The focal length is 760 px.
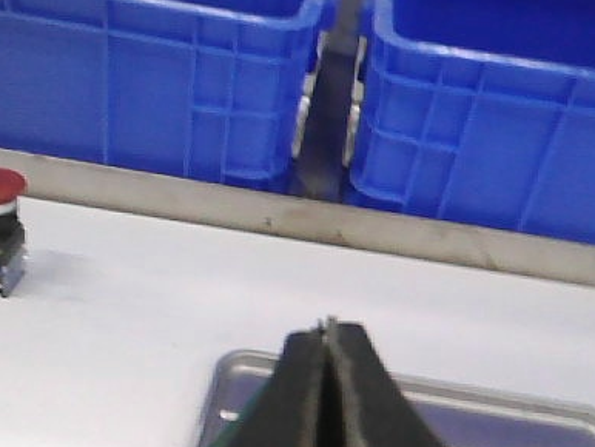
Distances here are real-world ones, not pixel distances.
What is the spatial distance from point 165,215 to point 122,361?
0.17 meters

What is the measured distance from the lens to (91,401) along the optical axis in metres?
0.43

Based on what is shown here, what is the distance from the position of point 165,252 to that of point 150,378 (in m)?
0.14

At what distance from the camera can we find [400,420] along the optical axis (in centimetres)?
8.7

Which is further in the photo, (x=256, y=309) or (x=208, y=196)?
(x=208, y=196)

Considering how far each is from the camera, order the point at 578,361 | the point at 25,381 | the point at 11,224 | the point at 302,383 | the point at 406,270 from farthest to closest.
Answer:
the point at 406,270
the point at 578,361
the point at 11,224
the point at 25,381
the point at 302,383

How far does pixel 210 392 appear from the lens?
1.426ft

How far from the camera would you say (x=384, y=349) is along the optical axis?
50.2 cm

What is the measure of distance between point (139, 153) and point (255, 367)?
0.706ft

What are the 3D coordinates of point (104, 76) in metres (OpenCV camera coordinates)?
(-0.141, -0.108, 0.554)

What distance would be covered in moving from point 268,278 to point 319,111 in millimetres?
218

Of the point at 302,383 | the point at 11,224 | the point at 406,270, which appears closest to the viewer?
the point at 302,383

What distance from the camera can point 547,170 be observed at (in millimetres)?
556

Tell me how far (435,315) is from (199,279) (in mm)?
169

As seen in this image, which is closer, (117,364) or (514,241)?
(117,364)

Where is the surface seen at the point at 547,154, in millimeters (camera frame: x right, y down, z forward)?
(182, -50, 547)

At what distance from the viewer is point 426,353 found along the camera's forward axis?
50.3 cm

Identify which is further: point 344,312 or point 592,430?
point 344,312

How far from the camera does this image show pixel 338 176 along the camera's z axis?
2.049 ft

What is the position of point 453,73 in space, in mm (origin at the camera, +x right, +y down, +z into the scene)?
(108, -104, 518)

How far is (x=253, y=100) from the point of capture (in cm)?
55.2

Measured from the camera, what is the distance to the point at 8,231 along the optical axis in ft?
1.58

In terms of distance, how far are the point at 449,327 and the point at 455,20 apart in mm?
406
